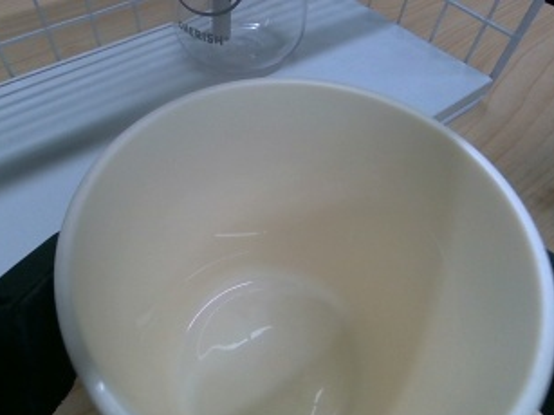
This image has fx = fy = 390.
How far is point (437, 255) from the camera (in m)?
0.089
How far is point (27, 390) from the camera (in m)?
0.066
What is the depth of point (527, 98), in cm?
23.1
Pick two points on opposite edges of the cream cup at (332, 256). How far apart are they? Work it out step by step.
Actual span ≈ 8.5 cm
Endpoints: (56, 256), (547, 256)
Span in the image = 547 - 56 = 491 px
